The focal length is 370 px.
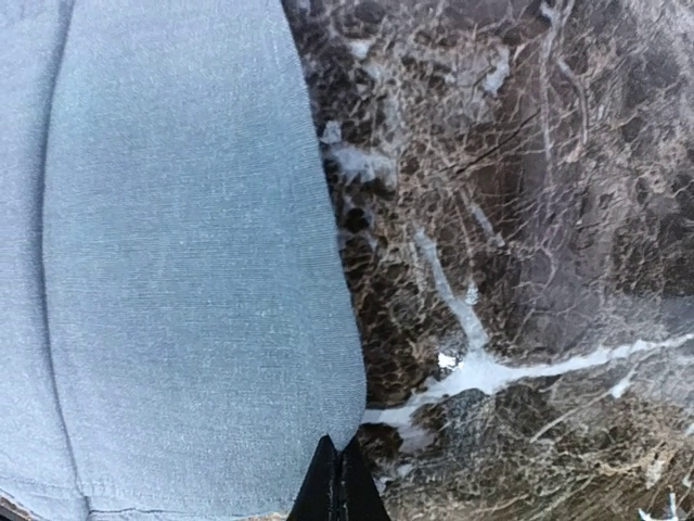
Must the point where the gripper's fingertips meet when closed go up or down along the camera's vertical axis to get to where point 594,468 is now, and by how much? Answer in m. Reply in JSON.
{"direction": "down", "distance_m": 0.025}

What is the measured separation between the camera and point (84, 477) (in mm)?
99

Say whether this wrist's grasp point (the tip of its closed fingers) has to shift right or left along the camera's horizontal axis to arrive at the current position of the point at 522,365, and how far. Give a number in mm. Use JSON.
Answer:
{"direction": "right", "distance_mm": 53}

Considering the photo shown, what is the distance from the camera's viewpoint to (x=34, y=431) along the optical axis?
0.312ft

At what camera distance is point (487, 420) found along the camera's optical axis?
0.098 metres

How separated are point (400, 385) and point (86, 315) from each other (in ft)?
0.307

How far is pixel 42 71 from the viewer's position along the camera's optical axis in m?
0.082

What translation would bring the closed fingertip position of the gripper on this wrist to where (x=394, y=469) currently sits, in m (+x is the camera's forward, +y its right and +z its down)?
(0.007, 0.017, 0.012)

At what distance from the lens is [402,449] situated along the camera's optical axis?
0.099 metres

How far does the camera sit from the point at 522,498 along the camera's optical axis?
102mm

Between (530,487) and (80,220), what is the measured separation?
0.551 feet

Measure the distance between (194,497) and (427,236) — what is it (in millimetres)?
109

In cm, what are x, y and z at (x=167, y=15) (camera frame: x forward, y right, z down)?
(8.1, -4.8, -6.9)

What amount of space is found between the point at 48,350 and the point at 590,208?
17.3cm

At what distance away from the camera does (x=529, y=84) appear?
0.085 m

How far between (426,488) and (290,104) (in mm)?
120

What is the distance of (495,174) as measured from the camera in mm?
89

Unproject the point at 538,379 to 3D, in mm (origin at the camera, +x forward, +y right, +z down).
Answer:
(96, 60, 35)

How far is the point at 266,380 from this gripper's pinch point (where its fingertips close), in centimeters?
2.8

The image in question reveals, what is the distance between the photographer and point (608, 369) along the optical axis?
0.312ft

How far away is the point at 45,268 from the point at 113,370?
39mm

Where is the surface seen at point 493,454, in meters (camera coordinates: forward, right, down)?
(0.099, 0.049, 0.061)
